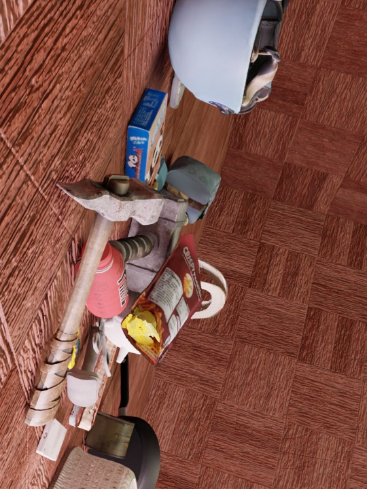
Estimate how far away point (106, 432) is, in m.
1.273
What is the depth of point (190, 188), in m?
1.231
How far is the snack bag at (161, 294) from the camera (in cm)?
101.4
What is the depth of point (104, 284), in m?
0.760
